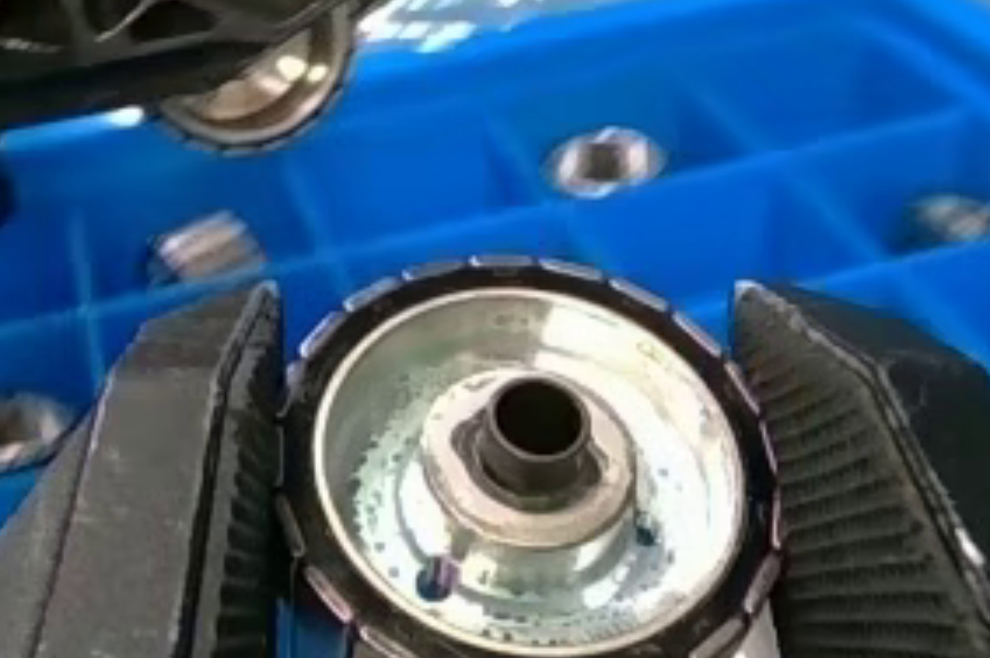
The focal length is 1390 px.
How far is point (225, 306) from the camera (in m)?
0.093
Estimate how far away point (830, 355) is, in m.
0.084
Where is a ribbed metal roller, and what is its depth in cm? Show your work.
Position in the image: (529, 470)
Edge pixels: (288, 540), (767, 540)
Apparent size = 767 − 288 = 479 px
Actual size ≈ 2.9 cm
Distance from the camera = focal length × actual size ÷ apparent size = 1390 × 2.9 ÷ 479 = 8.4 cm
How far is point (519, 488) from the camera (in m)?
0.084
